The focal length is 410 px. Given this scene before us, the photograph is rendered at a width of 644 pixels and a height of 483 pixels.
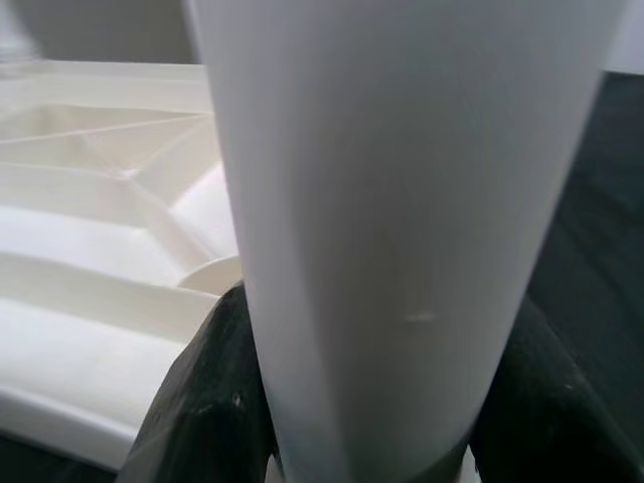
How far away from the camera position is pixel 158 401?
0.195 feet

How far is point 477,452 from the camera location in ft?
0.210

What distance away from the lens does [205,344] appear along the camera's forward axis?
6.3cm

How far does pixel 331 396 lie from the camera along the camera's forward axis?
0.057m

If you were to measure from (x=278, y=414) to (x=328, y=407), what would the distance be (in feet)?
0.035

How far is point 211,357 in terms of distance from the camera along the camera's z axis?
0.061m

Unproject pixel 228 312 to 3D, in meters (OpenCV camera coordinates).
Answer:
(-0.015, 0.013, 0.067)

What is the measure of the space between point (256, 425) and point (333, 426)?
0.039 ft

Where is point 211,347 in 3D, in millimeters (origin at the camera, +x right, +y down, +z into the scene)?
(-17, 17, 62)

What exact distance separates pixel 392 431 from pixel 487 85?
0.046 m

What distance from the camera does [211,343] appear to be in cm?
6.3

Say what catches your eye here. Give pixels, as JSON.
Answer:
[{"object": "leg", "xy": [403, 201]}]

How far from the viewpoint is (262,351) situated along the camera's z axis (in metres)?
0.062

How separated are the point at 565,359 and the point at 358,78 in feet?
0.161

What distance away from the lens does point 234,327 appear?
6.5 centimetres
